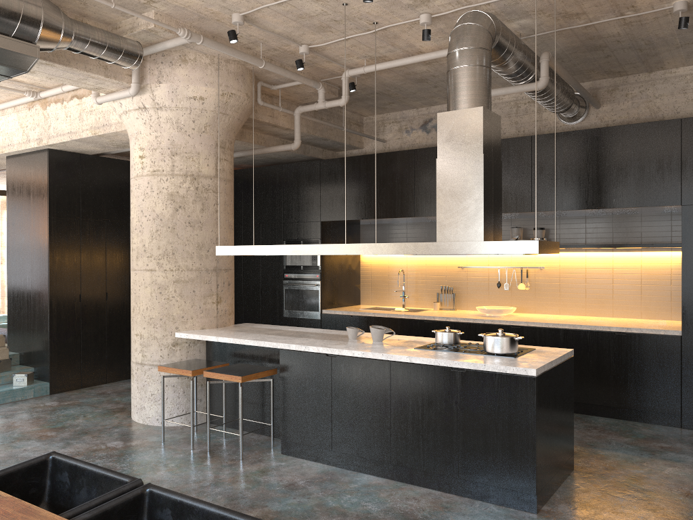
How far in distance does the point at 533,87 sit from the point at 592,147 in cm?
132

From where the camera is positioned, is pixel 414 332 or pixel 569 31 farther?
pixel 414 332

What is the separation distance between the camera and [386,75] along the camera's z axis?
23.0 ft

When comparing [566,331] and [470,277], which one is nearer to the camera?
[566,331]

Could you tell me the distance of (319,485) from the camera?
174 inches

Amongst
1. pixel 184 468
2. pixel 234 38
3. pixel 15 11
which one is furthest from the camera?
pixel 234 38

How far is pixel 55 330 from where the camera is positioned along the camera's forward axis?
7411mm

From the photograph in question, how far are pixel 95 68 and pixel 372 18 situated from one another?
2.52 meters

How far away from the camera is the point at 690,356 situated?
5.80 m

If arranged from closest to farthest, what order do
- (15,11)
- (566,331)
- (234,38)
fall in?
1. (15,11)
2. (234,38)
3. (566,331)

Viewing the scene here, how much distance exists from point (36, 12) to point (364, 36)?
9.30 ft

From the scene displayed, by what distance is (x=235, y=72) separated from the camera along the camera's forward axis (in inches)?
239

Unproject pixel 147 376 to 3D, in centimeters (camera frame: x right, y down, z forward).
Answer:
(-200, 117, 603)

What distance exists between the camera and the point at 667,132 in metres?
5.90

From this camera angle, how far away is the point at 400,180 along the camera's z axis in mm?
7571

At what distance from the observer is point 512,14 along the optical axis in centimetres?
524

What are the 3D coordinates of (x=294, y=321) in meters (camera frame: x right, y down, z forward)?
(-0.74, 0.88, 8.55)

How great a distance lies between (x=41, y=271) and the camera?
7.43 metres

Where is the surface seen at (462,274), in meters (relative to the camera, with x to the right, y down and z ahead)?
(1.59, 0.20, 8.20)

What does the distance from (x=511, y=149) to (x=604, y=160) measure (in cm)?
100

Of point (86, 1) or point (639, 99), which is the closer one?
point (86, 1)

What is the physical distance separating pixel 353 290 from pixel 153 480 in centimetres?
486

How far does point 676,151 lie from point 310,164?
4.50m
